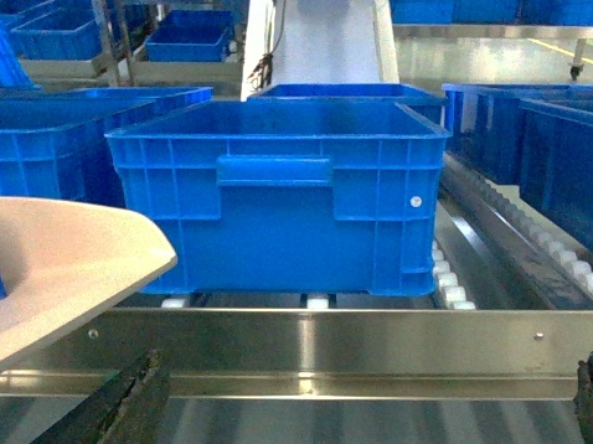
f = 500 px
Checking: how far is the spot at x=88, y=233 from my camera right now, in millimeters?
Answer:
307 millimeters.
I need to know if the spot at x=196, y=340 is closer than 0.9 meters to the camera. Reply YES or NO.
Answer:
YES.
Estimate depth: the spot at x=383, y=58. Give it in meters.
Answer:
1.586 meters.
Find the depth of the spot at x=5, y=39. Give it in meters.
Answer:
1.282 meters.
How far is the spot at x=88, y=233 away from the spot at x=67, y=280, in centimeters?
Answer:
3.1 centimeters.
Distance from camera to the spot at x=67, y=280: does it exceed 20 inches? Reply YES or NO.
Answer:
NO.
